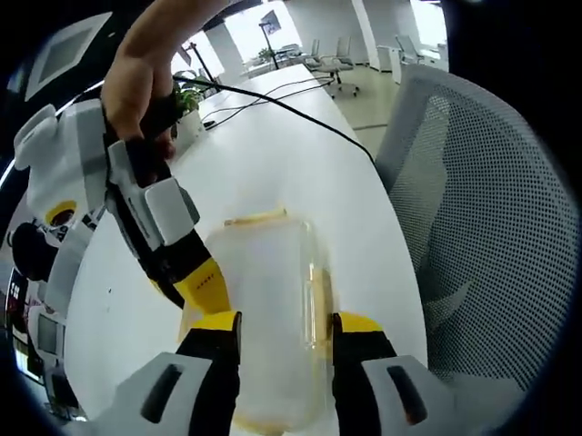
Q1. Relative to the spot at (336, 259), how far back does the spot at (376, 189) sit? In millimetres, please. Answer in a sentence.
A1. Along the depth axis, the spot at (376, 189) lies beyond the spot at (336, 259) by 39 millimeters.

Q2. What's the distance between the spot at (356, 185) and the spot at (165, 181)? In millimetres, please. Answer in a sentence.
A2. A straight line from the spot at (356, 185) to the spot at (165, 181) would be 238 millimeters long.

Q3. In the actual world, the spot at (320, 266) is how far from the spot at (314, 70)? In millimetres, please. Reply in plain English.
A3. Straight-line distance, the spot at (320, 266) to the spot at (314, 70): 3026 millimeters.

